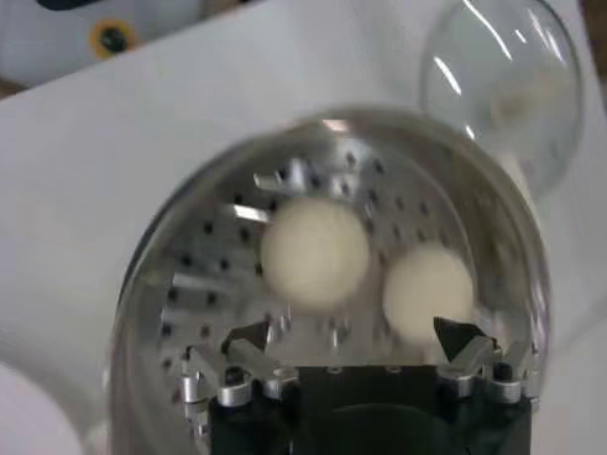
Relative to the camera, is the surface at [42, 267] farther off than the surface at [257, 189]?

yes

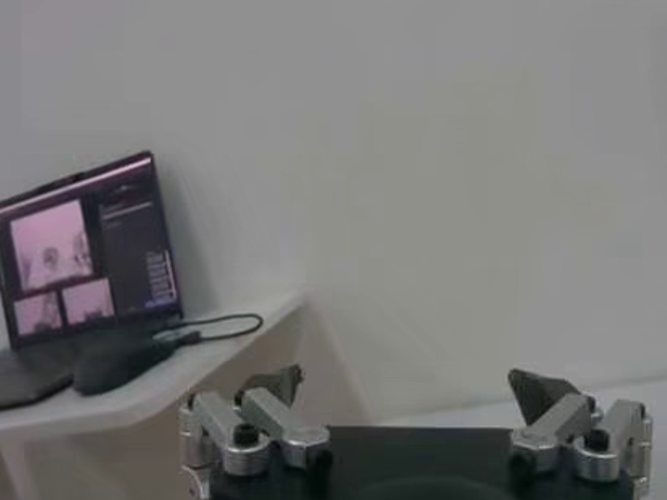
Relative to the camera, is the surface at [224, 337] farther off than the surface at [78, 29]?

no

